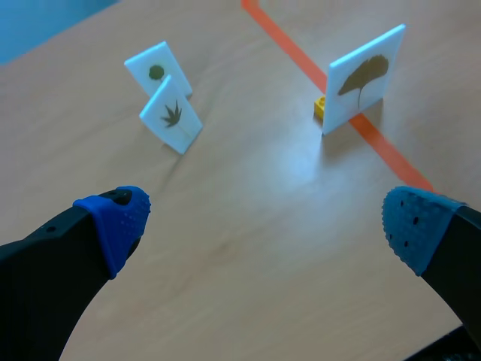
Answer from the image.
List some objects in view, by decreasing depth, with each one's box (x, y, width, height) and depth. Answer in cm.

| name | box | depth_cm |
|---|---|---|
| white square leaf card | [124, 41, 68, 56] | 36.7 |
| yellow plastic block | [314, 96, 11, 24] | 35.2 |
| white square leaf card | [140, 75, 63, 79] | 33.5 |
| orange tape strip | [242, 0, 192, 191] | 33.3 |
| white square leaf card | [322, 24, 84, 111] | 30.1 |

